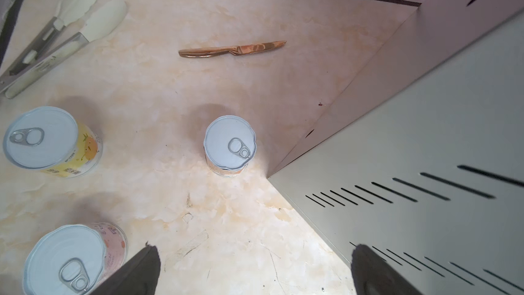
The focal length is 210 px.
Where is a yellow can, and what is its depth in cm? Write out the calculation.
Pixel: (49, 144)
Edges: (46, 172), (61, 109)
Span in the image = √((61 − 46)² + (172 − 109)²) = 65 px
True span ≈ 7.4 cm
Distance from the camera = focal length × true span / span in the image = 210 × 7.4 / 65 = 23.9 cm
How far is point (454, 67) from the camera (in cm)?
7.7
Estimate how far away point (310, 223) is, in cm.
32.4
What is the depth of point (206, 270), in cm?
28.9
